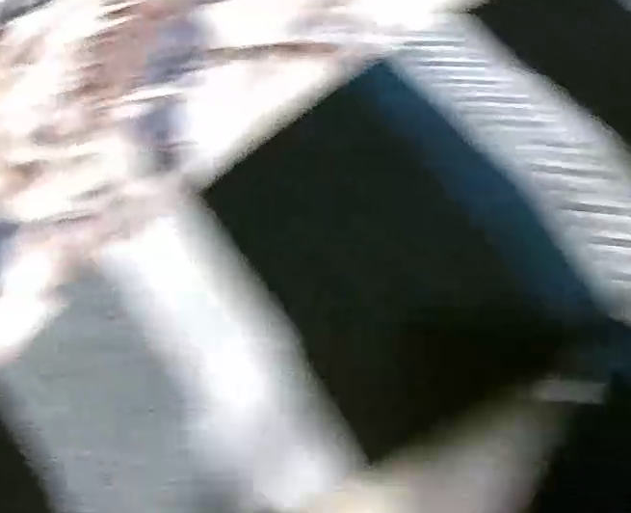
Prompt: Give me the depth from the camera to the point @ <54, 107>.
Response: About 294 millimeters

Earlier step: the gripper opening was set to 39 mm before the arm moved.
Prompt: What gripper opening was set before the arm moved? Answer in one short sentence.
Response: The gripper opening was set to 39 mm.

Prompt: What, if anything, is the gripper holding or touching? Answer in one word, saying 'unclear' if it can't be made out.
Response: Unclear

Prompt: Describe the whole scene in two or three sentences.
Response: The photo is very blurry, with a large dark, roughly four-sided area in the middle that has a bluish tint along its right side. Pale and grey areas surround it, including a band with fine stripes at the upper right. The upper left is a bright, mottled mix of white, pinkish-brown and grey-blue.

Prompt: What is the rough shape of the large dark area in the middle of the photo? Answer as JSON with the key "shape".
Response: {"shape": "quadrilateral"}

